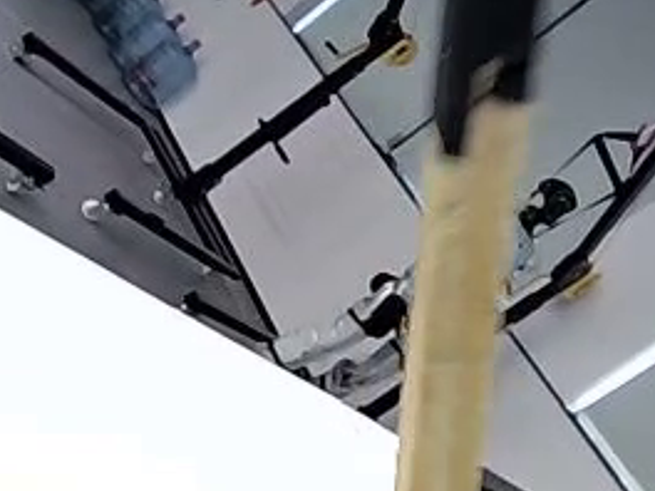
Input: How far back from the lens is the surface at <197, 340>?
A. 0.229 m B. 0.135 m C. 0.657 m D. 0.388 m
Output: C.
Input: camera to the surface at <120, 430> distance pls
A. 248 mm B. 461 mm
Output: B.
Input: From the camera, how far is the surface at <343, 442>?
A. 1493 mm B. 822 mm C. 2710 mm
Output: B.
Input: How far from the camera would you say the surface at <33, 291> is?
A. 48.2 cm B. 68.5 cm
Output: A.
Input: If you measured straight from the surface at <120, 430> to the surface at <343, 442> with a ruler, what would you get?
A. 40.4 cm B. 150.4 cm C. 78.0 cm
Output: A.
